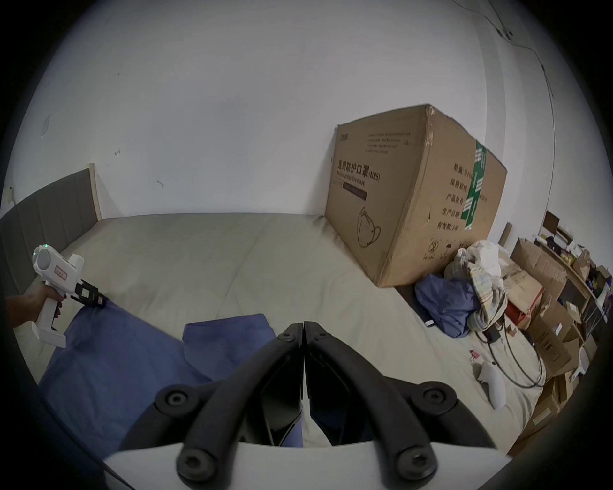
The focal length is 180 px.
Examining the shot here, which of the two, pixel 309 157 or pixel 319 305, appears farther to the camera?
pixel 309 157

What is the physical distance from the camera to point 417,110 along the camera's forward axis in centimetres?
29.4

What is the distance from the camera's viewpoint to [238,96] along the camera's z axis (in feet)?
2.051

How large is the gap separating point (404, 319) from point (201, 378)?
1.434 feet

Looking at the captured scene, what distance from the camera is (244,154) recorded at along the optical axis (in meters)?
0.778

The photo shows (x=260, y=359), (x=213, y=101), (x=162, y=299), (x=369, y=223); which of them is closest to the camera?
(x=260, y=359)

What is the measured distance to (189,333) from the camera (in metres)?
0.264

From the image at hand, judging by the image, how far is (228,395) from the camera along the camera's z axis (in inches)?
1.71

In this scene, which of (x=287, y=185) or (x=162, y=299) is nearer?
(x=162, y=299)

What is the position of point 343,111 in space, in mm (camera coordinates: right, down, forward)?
(187, -686, 750)

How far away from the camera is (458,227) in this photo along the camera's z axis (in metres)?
0.428

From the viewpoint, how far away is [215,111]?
63.8 centimetres

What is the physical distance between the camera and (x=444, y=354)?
0.275m

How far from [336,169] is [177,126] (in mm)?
843

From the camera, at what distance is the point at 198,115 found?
24.56 inches

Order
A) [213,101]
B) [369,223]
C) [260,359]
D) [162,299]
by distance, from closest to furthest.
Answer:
[260,359], [162,299], [369,223], [213,101]

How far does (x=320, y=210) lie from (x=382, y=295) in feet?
2.150

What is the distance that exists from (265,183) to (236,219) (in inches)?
9.38

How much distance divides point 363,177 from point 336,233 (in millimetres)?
293

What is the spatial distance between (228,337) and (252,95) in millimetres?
952

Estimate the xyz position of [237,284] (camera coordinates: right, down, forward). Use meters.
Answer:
(-0.172, 0.096, 0.422)

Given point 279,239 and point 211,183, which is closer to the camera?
point 279,239

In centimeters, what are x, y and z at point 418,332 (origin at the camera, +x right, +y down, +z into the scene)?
(25.8, 20.2, 33.7)
